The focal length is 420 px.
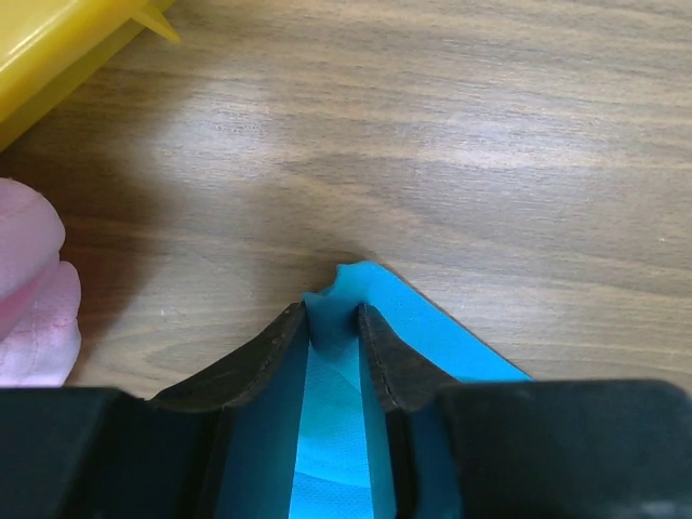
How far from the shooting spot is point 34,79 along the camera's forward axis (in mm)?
79

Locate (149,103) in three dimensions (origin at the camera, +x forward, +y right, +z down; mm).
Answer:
(130, -62, -50)

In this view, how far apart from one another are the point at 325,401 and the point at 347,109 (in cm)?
10.6

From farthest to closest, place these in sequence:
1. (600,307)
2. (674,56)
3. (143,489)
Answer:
(600,307) > (674,56) > (143,489)

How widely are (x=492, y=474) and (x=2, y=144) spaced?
0.493ft

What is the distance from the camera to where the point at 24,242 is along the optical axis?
0.085 m

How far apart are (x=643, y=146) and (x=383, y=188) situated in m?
0.093

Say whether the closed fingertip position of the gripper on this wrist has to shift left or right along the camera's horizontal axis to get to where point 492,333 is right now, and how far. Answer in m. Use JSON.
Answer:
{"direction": "right", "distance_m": 0.062}

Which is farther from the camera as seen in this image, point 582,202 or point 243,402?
point 582,202

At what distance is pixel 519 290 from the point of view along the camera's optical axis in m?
0.161

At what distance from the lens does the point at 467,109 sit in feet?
0.453

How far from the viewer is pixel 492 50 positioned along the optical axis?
5.23 inches

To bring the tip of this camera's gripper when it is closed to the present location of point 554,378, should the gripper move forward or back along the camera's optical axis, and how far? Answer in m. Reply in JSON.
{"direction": "forward", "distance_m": 0.026}

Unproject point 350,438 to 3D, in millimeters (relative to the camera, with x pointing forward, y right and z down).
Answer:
(167, 1, 68)

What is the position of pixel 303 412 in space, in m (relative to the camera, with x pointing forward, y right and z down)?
(0.162, -0.018, 0.056)

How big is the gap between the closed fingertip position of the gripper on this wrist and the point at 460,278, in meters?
0.049

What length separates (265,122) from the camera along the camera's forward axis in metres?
0.134

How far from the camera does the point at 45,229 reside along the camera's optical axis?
94mm

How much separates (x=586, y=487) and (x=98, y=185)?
15.1 centimetres

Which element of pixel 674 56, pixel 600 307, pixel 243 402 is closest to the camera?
pixel 243 402

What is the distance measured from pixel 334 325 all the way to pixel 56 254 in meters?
0.086

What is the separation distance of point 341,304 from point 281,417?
0.058 metres

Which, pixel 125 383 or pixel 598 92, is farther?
pixel 125 383

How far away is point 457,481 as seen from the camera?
1.34 inches

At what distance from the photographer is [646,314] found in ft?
0.553

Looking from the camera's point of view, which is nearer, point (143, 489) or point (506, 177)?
point (143, 489)

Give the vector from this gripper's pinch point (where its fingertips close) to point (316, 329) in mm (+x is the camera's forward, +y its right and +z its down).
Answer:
(2, -6, 7)
